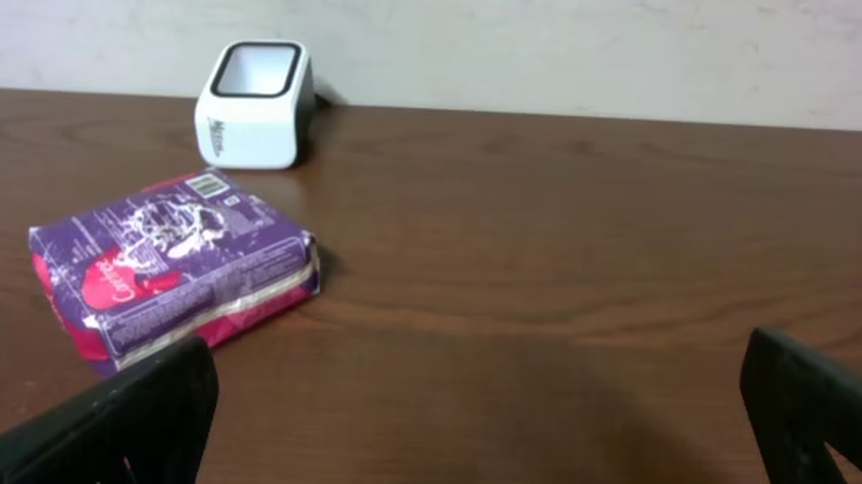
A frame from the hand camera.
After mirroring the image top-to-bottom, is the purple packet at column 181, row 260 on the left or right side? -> left
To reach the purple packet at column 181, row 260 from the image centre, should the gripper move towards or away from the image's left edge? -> towards
